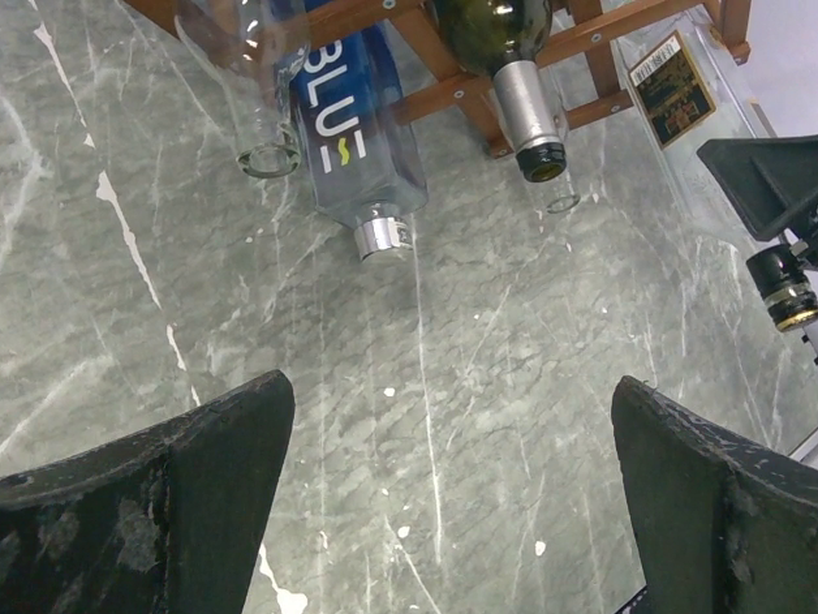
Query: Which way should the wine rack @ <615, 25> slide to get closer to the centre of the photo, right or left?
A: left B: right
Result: A: left
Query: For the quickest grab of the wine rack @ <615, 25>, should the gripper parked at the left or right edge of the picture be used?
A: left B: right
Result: B: right
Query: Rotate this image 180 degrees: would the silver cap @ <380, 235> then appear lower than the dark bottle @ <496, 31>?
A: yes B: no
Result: B: no
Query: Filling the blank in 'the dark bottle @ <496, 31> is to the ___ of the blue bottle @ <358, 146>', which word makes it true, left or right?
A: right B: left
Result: A: right
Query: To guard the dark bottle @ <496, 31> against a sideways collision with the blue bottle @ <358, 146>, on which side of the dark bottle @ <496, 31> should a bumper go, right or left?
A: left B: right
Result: A: left
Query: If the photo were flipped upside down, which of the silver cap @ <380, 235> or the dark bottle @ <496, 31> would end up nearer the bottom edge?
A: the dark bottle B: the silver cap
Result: A: the dark bottle
